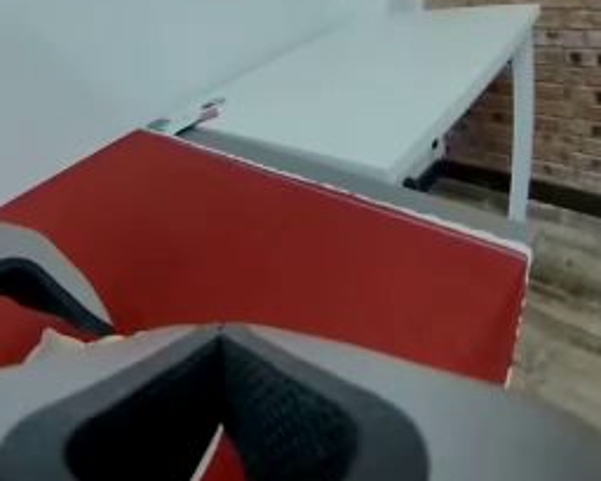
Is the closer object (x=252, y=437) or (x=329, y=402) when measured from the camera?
(x=329, y=402)

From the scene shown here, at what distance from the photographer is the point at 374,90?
58.1 cm

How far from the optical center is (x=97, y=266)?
1.285ft

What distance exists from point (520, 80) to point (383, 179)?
0.810 meters

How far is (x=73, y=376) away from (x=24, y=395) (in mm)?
12

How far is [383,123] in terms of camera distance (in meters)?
0.486

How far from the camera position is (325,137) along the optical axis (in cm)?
50.0

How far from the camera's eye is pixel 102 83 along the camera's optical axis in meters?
0.665

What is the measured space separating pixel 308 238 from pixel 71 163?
64.5 cm

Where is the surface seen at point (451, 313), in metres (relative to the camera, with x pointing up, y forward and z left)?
(-0.055, 0.268, -0.111)

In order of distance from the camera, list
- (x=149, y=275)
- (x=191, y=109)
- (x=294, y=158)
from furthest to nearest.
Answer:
(x=191, y=109)
(x=294, y=158)
(x=149, y=275)

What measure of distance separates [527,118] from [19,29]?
1.355 metres

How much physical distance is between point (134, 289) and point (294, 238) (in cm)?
17.6

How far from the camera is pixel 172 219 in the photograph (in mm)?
440

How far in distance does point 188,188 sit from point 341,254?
0.852 feet

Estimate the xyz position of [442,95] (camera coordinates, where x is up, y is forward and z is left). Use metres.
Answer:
(0.205, 0.501, -0.220)

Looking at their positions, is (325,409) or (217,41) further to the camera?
(217,41)

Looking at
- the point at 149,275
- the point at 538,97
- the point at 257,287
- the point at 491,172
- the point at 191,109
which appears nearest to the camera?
the point at 257,287

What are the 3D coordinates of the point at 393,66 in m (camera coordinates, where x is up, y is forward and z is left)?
(0.326, 0.645, -0.194)

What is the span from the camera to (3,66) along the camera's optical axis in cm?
50.4

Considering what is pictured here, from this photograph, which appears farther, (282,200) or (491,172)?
(491,172)

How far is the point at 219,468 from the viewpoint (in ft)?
0.699

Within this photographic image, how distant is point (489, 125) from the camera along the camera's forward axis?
52.01 inches
